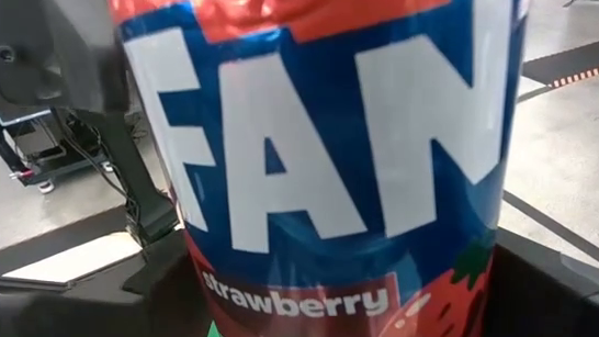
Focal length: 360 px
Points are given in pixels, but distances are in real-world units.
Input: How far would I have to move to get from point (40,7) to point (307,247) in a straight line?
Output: 10.9 cm.
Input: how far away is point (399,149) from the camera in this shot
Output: 5.5 cm.
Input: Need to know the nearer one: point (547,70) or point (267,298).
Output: Point (267,298).
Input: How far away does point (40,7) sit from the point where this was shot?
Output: 10.4 cm.
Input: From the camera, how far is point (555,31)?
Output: 350.0 cm.
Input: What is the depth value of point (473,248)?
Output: 6.7 cm.
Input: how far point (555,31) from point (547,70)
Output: 95.0 cm.
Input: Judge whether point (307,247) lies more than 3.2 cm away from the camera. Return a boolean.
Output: True
